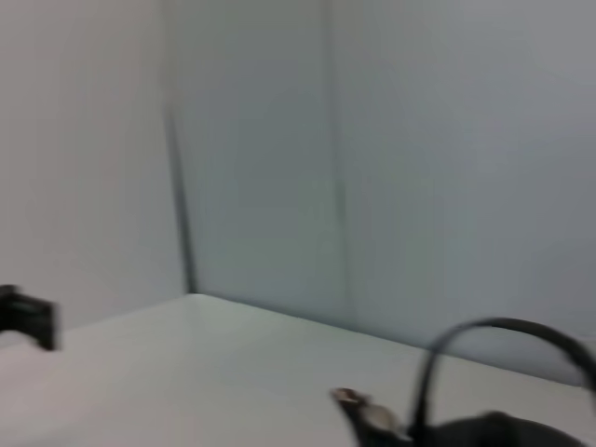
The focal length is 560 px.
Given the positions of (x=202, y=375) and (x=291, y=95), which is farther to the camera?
(x=291, y=95)

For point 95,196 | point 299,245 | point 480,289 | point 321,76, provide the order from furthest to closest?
point 95,196 → point 299,245 → point 321,76 → point 480,289

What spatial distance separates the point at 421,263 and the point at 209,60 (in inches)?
18.64

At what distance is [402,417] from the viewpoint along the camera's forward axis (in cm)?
51.5

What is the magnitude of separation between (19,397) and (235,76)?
51.3 centimetres

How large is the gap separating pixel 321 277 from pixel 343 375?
7.82 inches

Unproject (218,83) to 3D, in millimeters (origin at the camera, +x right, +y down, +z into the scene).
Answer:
(-134, -220, 881)

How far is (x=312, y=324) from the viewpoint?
792mm

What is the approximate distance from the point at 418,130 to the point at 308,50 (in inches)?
7.75

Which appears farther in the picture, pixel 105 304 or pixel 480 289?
pixel 105 304

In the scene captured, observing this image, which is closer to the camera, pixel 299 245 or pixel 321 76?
pixel 321 76

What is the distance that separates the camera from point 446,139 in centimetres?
60.0

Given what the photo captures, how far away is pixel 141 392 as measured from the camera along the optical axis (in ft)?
2.047

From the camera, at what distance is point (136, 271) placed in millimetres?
966

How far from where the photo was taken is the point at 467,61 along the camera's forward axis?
56.6 centimetres

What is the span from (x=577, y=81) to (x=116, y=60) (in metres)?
0.696

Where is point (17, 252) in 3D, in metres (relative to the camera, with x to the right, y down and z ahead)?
(-0.423, 0.041, 0.839)

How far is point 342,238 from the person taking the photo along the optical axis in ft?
2.446

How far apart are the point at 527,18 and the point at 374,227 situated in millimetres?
289

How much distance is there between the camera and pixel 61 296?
0.888 m

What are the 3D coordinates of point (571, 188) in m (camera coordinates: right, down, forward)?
(0.242, -0.033, 0.516)

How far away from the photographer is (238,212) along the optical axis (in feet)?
2.979

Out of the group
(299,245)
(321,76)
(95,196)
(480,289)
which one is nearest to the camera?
(480,289)
